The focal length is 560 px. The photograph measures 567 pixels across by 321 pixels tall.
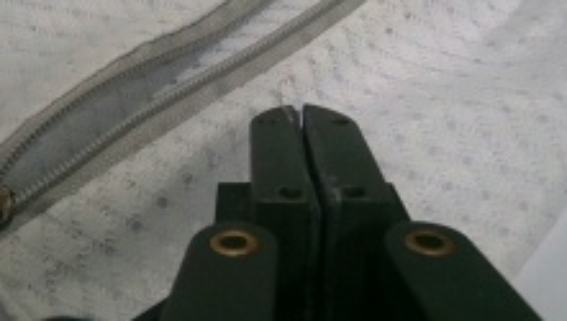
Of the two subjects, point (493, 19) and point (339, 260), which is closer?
point (339, 260)

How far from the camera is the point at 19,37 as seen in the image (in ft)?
0.358

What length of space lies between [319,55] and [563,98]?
0.154 feet

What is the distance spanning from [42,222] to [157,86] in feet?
0.105

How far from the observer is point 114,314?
0.085 meters

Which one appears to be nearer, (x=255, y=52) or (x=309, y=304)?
(x=309, y=304)

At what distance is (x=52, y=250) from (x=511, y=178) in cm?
7.9

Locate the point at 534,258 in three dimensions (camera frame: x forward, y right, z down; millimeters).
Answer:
(116, 50, 19)

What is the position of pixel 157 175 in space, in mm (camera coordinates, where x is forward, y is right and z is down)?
(92, -21, 3)

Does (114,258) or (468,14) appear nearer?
(114,258)

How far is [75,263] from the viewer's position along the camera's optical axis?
86mm

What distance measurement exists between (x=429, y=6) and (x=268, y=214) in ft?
0.236

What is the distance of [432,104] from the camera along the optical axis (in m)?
0.108

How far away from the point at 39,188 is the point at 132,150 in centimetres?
1.6

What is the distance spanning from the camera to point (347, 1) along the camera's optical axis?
0.117m

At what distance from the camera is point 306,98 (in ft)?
0.350

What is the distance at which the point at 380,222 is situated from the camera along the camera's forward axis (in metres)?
0.074

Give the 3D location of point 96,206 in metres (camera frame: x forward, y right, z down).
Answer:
(0.088, -0.030, 0.007)

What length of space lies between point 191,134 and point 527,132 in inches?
2.43

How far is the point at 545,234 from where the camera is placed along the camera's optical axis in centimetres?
11.6

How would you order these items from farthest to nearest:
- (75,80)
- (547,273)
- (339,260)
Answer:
(547,273) → (75,80) → (339,260)

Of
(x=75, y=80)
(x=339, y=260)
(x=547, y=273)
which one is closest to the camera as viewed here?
(x=339, y=260)

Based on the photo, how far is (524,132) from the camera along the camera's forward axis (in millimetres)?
106
